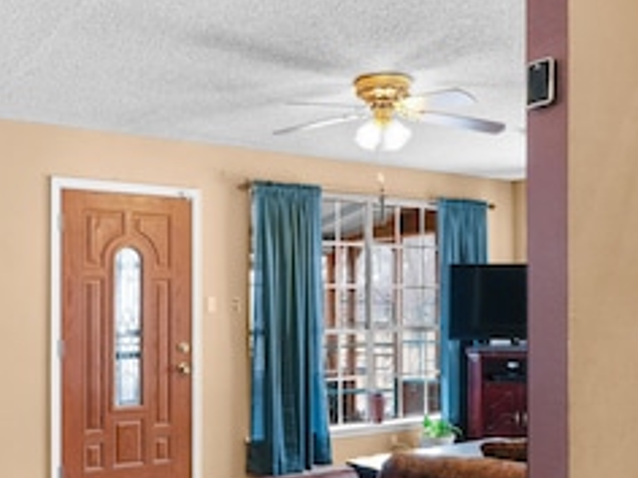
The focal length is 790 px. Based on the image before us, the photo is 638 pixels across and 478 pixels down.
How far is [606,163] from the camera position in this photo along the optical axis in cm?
206

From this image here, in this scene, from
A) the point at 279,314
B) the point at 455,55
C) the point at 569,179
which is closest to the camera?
the point at 569,179

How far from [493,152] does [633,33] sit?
3960mm

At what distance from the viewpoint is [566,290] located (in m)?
1.94

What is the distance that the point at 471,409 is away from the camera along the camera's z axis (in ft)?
22.0

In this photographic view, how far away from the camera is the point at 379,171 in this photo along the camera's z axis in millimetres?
6649

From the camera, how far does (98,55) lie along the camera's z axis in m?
3.67

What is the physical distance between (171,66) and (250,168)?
2.06m

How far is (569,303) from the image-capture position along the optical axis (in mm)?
1937

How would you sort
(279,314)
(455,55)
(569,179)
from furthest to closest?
(279,314)
(455,55)
(569,179)

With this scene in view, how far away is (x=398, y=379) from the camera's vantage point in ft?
22.1

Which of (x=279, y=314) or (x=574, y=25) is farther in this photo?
(x=279, y=314)

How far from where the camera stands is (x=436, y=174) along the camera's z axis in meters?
7.05

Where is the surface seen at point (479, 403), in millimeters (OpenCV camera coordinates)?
(1328, 1397, 6610)

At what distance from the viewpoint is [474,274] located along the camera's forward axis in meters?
6.73

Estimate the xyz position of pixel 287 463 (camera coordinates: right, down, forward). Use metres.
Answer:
(-0.24, 1.66, 5.70)

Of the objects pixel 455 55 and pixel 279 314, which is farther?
pixel 279 314

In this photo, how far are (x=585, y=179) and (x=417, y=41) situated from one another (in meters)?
1.75

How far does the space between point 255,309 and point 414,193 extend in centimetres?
193

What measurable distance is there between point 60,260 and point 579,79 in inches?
147

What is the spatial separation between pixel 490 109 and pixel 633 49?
109 inches

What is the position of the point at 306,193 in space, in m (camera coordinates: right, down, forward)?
(-0.11, -0.33, 6.04)
